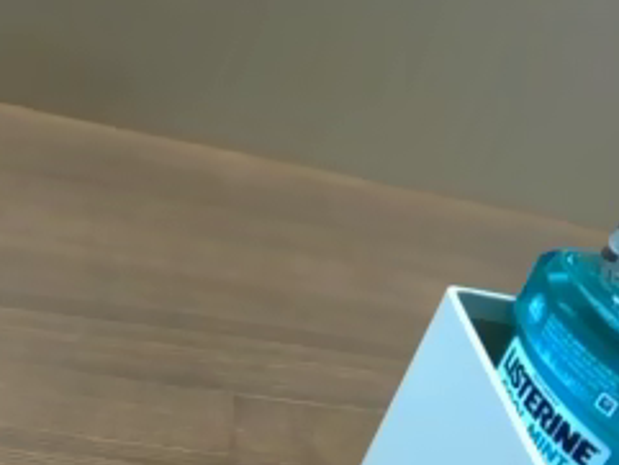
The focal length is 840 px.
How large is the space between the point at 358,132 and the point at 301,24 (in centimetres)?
9.5

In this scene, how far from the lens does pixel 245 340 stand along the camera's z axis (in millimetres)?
427

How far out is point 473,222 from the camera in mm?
644

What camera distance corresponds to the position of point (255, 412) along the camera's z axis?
1.247ft

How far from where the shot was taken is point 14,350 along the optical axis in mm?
362

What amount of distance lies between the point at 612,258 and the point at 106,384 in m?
0.213

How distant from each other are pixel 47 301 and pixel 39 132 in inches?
7.55

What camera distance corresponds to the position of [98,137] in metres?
0.577

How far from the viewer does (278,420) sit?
1.253ft

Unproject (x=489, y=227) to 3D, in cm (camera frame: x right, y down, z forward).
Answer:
(13.2, -0.4, 64.8)

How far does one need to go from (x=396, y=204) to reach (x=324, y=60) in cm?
11.9

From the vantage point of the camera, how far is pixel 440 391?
30.9cm

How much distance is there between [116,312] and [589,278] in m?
0.228

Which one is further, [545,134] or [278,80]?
[545,134]

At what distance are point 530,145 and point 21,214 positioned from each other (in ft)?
1.271

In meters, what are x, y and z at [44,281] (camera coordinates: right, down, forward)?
(-0.135, 0.025, 0.413)

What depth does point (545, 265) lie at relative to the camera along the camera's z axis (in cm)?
30.4

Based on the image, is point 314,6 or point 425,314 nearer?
point 425,314

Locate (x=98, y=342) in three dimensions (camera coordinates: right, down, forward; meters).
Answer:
(-0.100, 0.052, 0.387)

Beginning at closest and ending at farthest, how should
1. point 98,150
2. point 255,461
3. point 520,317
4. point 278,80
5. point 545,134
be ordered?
point 520,317
point 255,461
point 98,150
point 278,80
point 545,134

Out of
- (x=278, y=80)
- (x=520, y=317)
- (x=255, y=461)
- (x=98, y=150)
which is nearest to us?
(x=520, y=317)

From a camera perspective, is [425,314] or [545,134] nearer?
[425,314]

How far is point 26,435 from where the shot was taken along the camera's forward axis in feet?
1.060
